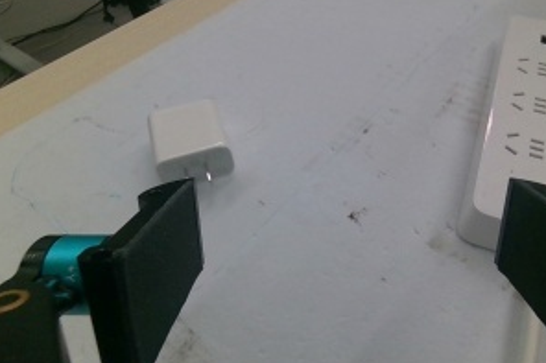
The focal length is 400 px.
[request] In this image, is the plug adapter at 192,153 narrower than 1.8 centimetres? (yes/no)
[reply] No
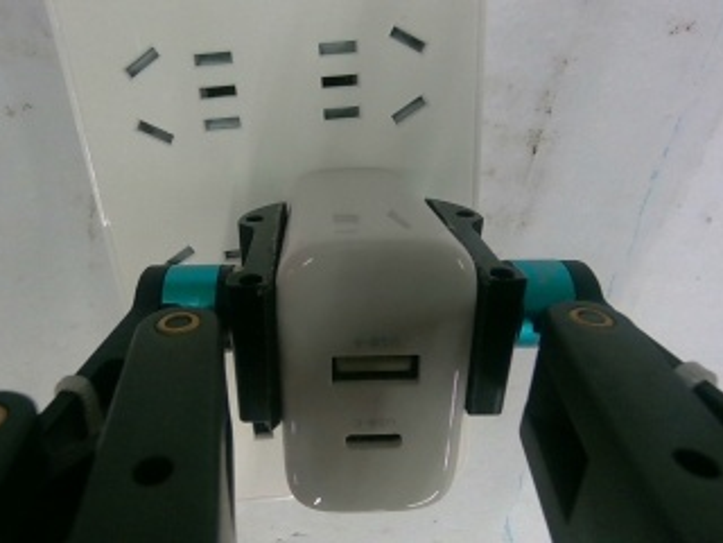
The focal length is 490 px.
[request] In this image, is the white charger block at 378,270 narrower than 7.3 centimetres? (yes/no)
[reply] Yes
